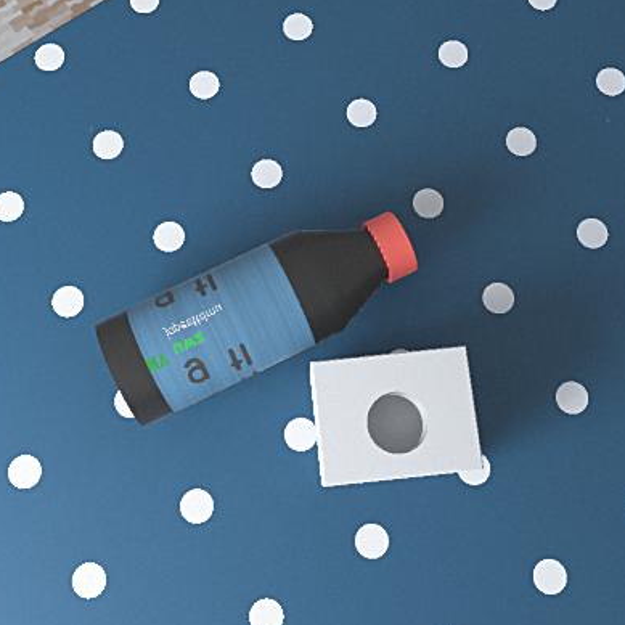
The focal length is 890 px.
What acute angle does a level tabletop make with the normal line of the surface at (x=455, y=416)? 90 deg.
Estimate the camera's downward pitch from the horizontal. 80 deg.
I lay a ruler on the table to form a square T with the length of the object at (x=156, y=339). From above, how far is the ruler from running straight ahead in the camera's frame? 26 deg.
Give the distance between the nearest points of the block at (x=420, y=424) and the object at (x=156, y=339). 0.01 m.
